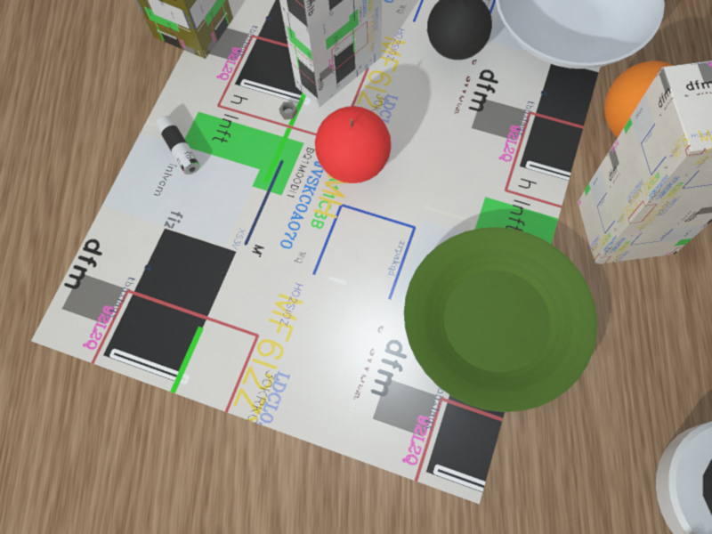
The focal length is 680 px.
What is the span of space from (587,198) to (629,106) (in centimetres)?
9.2

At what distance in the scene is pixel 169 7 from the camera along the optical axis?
680mm

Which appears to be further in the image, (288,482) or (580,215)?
(580,215)

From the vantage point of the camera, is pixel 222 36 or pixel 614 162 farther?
pixel 222 36

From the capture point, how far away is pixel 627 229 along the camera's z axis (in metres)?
0.567

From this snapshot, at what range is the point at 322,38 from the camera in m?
0.627

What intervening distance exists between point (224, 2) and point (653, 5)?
1.470 feet

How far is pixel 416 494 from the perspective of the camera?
1.902ft

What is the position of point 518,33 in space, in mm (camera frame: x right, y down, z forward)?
(172, -247, 721)

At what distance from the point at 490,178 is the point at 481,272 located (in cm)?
10.3

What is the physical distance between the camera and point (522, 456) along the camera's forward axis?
588 mm

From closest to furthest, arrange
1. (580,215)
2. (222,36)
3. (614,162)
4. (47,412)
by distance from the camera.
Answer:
(614,162), (47,412), (580,215), (222,36)

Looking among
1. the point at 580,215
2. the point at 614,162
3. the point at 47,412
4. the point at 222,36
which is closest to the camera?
the point at 614,162

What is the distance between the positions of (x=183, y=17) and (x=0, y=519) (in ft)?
1.622

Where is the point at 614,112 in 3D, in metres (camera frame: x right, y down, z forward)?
(0.246, -0.147, 0.649)

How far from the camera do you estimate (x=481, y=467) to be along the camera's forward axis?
1.919ft

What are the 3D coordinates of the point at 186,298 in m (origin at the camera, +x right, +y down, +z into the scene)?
(-0.161, 0.030, 0.646)

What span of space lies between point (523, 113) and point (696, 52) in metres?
0.202

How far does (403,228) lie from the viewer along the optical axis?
664 mm

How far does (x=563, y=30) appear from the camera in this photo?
73.4 centimetres

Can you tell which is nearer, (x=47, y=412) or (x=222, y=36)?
(x=47, y=412)

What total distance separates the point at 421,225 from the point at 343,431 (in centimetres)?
21.0

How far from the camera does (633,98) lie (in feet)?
2.071
